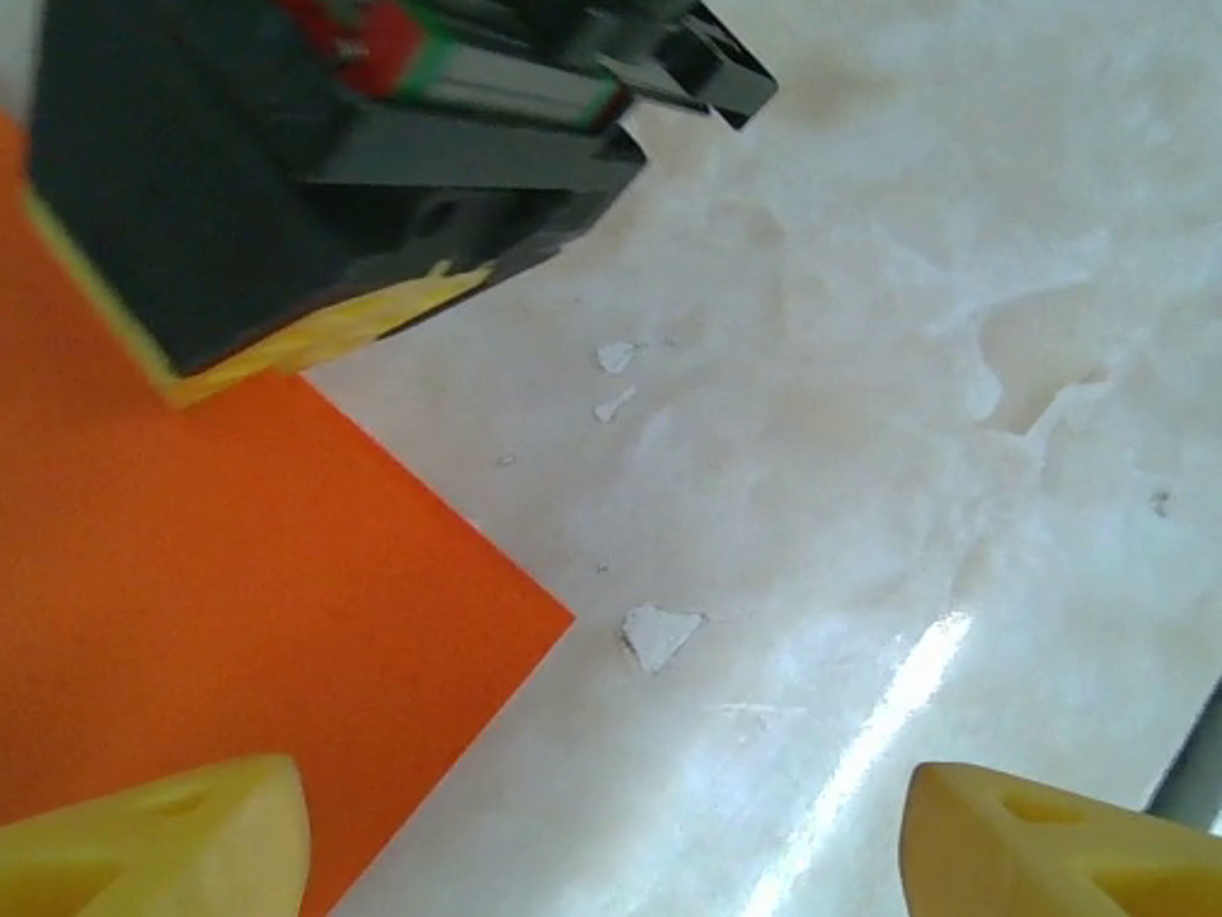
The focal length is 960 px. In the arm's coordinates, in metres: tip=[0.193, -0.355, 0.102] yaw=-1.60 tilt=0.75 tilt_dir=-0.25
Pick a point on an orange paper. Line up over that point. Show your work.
Orange paper: pixel (105, 591)
Going straight down, the gripper lands at: (507, 769)
Gap right in the image: about -0.074 m
Gap up in the image: about 0.030 m
Image right, in the arm's axes = (cos(yaw), sin(yaw)) = (cos(-1.60), sin(-1.60)) = (-0.029, -1.000)
Image up, in the arm's axes = (-sin(yaw), cos(yaw)) = (1.000, -0.029)
Move = gap right * image right + gap up * image up = -0.074 * (-0.029, -1.000) + 0.030 * (1.000, -0.029) = (0.032, 0.073) m
Goal = tip + move = (0.193, -0.355) + (0.032, 0.073) = (0.225, -0.282) m
Length of the move = sqrt(0.032^2 + 0.073^2) = 0.080 m
Lined up before moving (within 0.02 m)? 0.080 >= 0.02, so no
